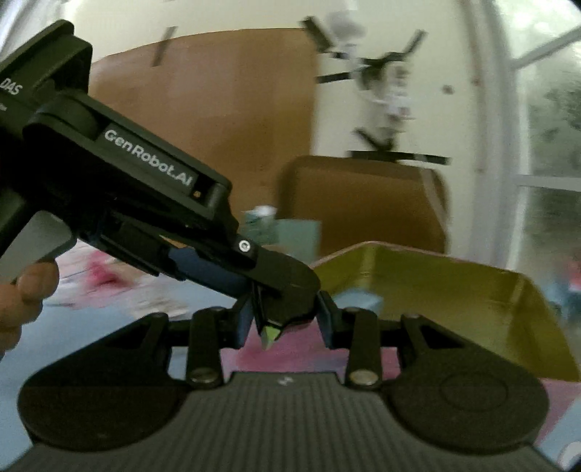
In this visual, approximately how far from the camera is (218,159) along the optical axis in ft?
1.810

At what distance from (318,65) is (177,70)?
1.077ft

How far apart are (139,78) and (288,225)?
1.753ft

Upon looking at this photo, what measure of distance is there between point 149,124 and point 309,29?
1.431ft

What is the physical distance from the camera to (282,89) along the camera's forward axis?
502 millimetres

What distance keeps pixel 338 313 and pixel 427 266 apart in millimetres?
377

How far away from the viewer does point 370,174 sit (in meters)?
0.505

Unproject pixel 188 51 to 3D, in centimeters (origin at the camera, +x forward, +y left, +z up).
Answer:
(51.4, 22.4, 43.5)

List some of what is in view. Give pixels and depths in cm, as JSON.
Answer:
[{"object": "pink cloth", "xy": [298, 358], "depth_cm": 20.7}]

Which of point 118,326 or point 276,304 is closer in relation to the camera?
point 276,304

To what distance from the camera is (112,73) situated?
54.3 cm

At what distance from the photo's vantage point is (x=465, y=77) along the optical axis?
0.459 m

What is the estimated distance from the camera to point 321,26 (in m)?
0.483

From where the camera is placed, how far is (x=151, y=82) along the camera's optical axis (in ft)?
1.766

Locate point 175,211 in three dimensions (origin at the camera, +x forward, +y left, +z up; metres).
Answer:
(0.080, 0.033, 0.007)

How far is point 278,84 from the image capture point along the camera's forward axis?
1.643 ft

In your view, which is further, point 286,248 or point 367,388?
point 286,248

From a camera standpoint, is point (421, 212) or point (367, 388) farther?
point (421, 212)
